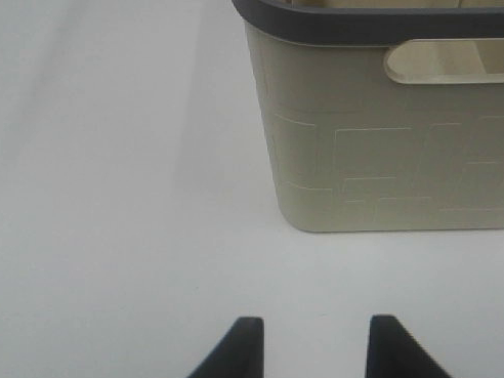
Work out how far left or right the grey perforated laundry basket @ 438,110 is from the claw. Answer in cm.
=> right 7.7
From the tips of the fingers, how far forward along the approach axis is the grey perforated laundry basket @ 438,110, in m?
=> 0.200
